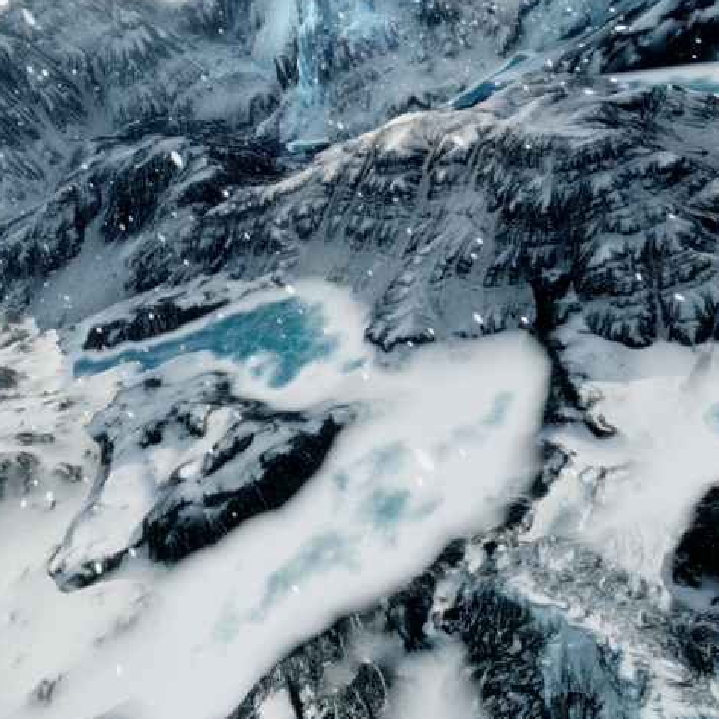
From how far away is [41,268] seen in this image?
1667 centimetres

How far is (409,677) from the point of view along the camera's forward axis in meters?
3.78

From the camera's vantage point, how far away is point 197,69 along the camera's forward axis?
95.6 ft

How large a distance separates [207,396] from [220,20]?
127 ft

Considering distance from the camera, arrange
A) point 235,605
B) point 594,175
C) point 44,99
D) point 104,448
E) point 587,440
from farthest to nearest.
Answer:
point 44,99 → point 104,448 → point 594,175 → point 235,605 → point 587,440

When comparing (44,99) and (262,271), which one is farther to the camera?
(44,99)

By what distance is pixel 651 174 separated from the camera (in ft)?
18.7

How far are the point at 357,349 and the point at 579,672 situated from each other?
5124 millimetres

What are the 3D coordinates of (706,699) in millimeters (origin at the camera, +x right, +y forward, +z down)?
(1945, 2705, 1906)

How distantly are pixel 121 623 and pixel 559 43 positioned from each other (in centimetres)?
1850

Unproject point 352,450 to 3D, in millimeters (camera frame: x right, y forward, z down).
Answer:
(-75, 5953, 1101)

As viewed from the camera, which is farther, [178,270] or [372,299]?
[178,270]

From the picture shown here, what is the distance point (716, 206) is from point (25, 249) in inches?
794

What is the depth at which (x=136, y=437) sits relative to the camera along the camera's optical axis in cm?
757

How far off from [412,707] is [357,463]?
2588mm

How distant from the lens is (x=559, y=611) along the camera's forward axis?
3.27 meters

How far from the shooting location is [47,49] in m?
29.6

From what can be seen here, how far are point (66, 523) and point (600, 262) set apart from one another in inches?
305

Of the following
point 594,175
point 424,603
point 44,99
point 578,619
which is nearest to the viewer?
point 578,619

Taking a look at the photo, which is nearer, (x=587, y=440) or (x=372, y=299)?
(x=587, y=440)

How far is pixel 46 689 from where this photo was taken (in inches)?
195

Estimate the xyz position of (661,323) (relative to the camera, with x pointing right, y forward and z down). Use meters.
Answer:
(3.25, 5.12, -0.38)

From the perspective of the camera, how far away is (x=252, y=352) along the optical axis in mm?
8982
